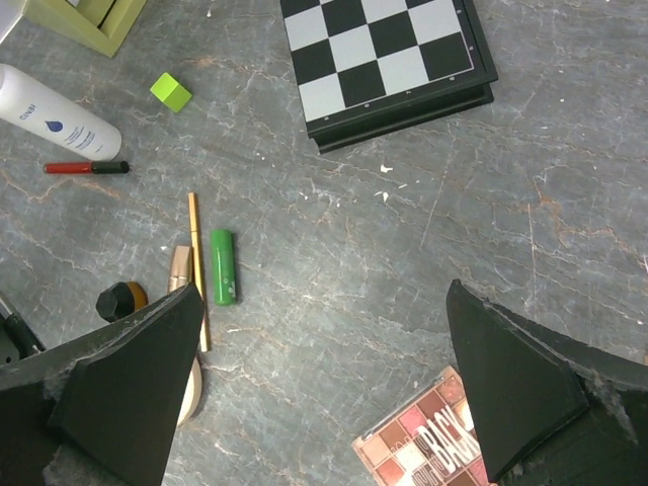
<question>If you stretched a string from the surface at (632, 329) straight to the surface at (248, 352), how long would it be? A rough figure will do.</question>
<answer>Estimated: 0.30 metres.</answer>
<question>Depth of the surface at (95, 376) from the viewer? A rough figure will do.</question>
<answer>The camera is 0.08 metres from the surface at (95, 376).</answer>
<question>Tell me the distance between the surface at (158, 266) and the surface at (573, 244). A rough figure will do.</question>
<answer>That's roughly 0.37 metres.</answer>
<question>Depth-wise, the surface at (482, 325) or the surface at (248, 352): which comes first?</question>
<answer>The surface at (482, 325) is in front.</answer>
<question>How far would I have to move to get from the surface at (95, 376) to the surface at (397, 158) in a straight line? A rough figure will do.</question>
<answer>That's roughly 0.34 metres.</answer>
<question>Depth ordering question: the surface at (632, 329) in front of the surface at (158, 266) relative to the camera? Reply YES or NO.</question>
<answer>YES.</answer>
